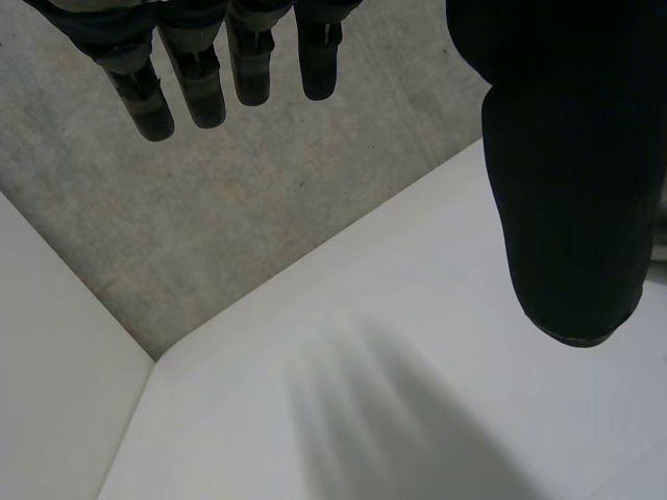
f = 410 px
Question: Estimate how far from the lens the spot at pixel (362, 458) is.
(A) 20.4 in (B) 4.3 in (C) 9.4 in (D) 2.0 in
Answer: C

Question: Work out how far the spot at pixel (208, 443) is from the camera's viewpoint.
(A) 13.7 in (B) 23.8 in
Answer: A

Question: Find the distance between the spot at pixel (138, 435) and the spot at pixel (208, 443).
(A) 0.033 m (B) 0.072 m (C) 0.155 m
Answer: C

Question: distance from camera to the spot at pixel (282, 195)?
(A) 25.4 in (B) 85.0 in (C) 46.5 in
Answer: A

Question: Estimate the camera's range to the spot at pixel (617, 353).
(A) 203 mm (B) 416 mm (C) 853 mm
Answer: A

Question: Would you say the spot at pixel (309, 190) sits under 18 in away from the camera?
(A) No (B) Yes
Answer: A

